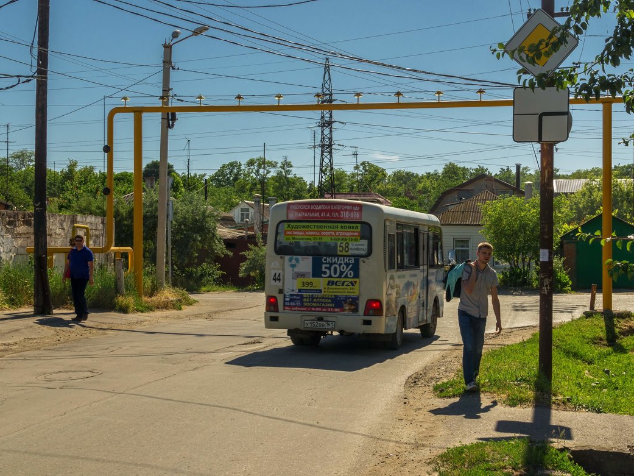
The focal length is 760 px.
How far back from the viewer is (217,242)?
38027mm

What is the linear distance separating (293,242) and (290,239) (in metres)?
0.08

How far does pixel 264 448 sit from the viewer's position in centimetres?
653

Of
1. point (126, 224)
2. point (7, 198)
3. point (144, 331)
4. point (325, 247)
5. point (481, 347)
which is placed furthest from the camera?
point (7, 198)

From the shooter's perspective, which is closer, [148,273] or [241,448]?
[241,448]

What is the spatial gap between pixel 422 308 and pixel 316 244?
141 inches

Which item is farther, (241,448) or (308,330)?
(308,330)

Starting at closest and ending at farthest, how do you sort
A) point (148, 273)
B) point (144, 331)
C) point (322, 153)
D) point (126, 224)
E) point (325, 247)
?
point (325, 247), point (144, 331), point (148, 273), point (126, 224), point (322, 153)

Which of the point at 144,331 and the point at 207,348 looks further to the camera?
the point at 144,331

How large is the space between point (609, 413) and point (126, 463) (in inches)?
192

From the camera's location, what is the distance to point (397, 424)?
774 centimetres

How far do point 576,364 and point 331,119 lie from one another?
36.6 meters

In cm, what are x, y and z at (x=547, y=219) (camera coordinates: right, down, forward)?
(287, -23, 938)

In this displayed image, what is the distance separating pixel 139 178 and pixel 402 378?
11.4 metres

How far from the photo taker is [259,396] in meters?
8.84

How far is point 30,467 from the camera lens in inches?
229

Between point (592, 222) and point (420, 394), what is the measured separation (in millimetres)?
29189

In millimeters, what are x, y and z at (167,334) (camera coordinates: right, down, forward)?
(-3110, 2006, 15759)

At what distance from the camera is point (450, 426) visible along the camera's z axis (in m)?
7.36

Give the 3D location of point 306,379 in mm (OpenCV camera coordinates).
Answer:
(-140, 1916, 10243)

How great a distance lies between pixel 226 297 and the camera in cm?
3049

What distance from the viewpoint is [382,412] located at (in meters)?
8.28

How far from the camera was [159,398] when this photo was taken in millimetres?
8533
